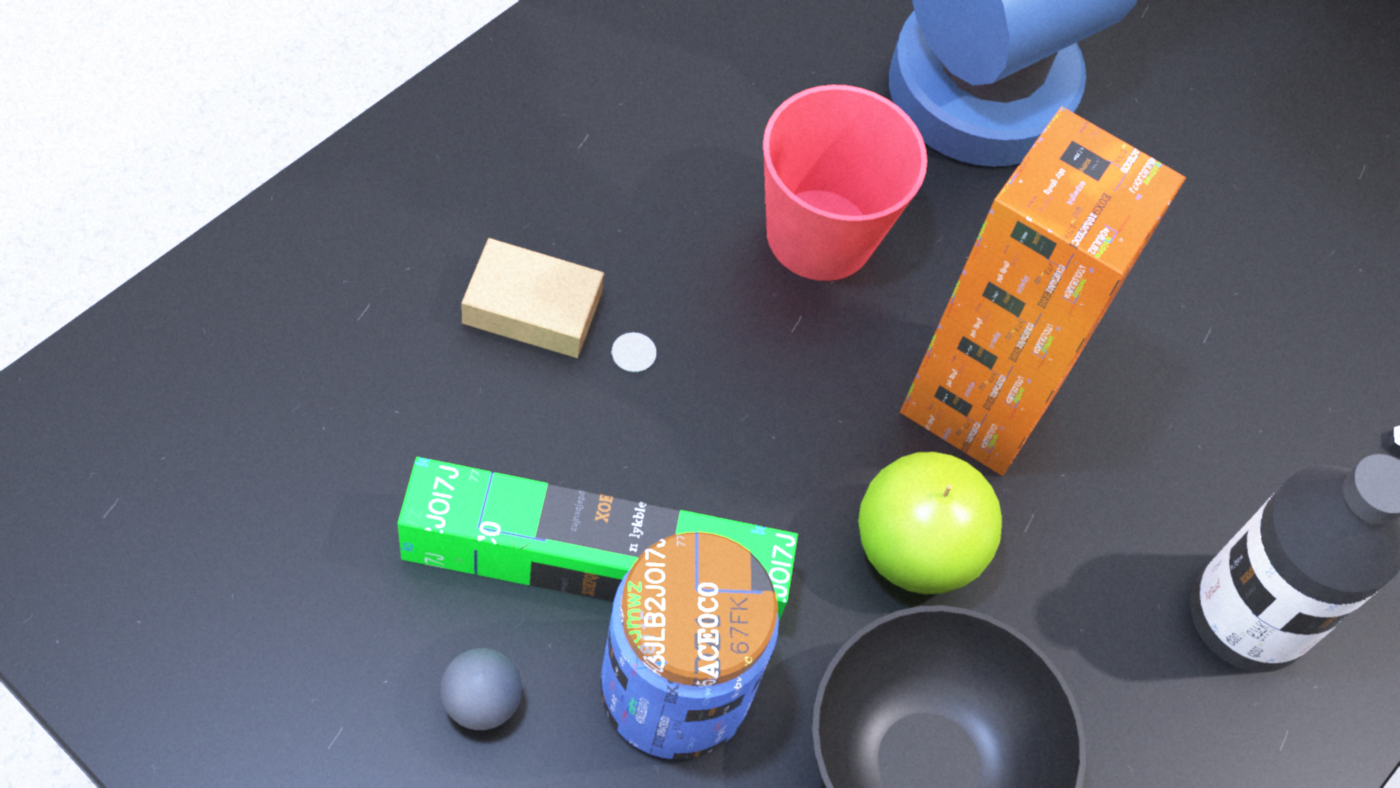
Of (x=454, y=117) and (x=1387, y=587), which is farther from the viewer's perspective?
(x=454, y=117)

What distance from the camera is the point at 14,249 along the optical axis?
1865 millimetres

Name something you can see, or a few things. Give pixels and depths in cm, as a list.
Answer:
- box (1037, 286): 84.3 cm

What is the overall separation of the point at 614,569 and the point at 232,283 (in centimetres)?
28.3

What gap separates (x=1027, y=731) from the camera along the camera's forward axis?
899 millimetres

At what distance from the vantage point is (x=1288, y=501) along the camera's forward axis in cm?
85.9

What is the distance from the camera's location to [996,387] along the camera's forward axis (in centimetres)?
92.5

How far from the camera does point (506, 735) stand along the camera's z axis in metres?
0.887

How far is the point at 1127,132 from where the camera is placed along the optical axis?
1.111 metres

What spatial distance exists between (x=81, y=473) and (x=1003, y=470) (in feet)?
1.616

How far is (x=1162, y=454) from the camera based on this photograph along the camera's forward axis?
100.4 centimetres

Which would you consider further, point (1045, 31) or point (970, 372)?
point (1045, 31)

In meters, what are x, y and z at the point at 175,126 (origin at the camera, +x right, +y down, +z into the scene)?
(-0.577, -0.294, 1.959)

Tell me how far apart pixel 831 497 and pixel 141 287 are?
39.8 cm

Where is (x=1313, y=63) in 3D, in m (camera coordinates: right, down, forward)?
(0.398, -0.214, 1.155)

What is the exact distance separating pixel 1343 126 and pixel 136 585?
2.556 feet

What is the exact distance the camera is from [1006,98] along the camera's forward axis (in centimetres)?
106.3

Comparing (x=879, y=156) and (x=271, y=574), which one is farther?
(x=879, y=156)
